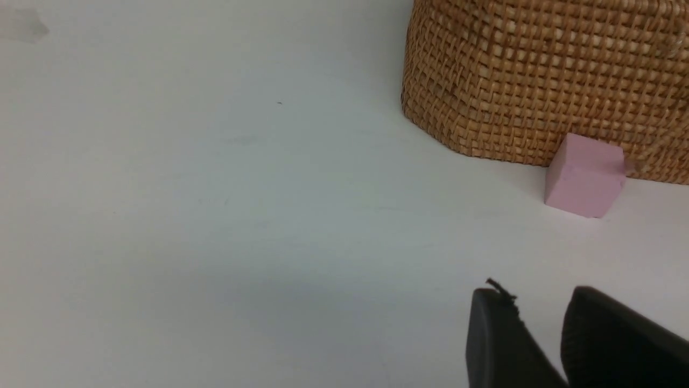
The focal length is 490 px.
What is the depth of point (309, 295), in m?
0.239
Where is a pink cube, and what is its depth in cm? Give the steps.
Pixel: (584, 178)
Edges: (575, 213), (596, 140)
Size in the image = √((596 - 575)² + (213 - 140)²) = 76 px
True size ≈ 4.6 cm
Depth = focal length × true size / size in the image = 490 × 4.6 / 76 = 29.7 cm
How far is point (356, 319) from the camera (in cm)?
23.3
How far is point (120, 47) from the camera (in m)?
0.378
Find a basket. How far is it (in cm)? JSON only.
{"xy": [529, 70], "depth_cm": 27.9}
